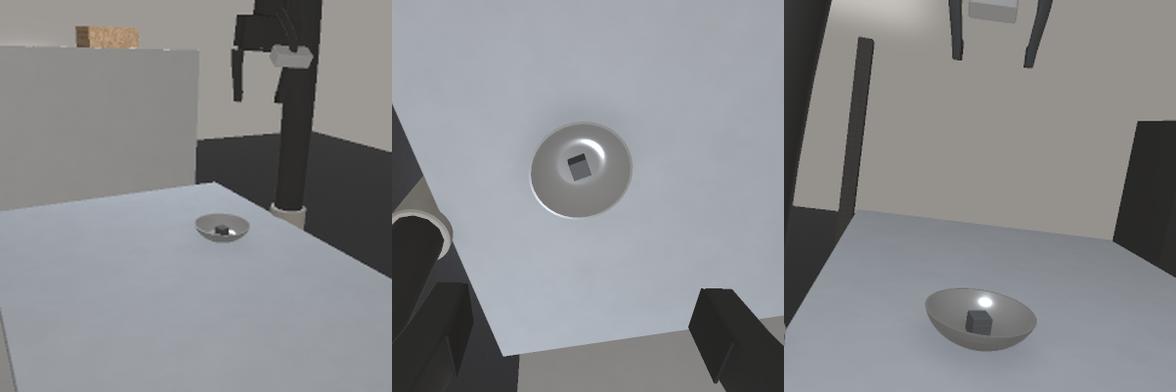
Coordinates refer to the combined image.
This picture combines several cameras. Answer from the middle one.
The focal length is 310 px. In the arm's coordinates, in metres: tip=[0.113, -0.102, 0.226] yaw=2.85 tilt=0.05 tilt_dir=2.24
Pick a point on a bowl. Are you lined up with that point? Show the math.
Bowl: at (588, 191)
Going straight down, the gripper lands at: (553, 109)
Offset right in the image ~ 0.048 m
Offset up in the image ~ -0.103 m
Image right, in the arm's axes = (cos(yaw), sin(yaw)) = (cos(2.85), sin(2.85)) = (-0.958, 0.287)
Image up, in the arm's axes = (-sin(yaw), cos(yaw)) = (-0.287, -0.958)
Move = offset right * image right + offset up * image up = 0.048 * (-0.958, 0.287) + (-0.103) * (-0.287, -0.958) = (-0.016, 0.112) m
Target = tip + move = (0.113, -0.102) + (-0.016, 0.112) = (0.097, 0.010) m
Length of the move = sqrt((-0.016)**2 + 0.112**2) = 0.113 m
Lined up (within 0.02 m)? 0.113 >= 0.02, so no
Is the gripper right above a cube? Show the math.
Cube: at (579, 167)
Going straight down, the gripper lands at: (553, 109)
Offset right in the image ~ 0.031 m
Offset up in the image ~ -0.062 m
Image right, in the arm's axes = (cos(yaw), sin(yaw)) = (cos(2.85), sin(2.85)) = (-0.958, 0.287)
Image up, in the arm's axes = (-sin(yaw), cos(yaw)) = (-0.287, -0.958)
Move = offset right * image right + offset up * image up = 0.031 * (-0.958, 0.287) + (-0.062) * (-0.287, -0.958) = (-0.012, 0.068) m
Target = tip + move = (0.113, -0.102) + (-0.012, 0.068) = (0.101, -0.034) m
Length of the move = sqrt((-0.012)**2 + 0.068**2) = 0.069 m
Lined up (within 0.02 m)? 0.069 >= 0.02, so no
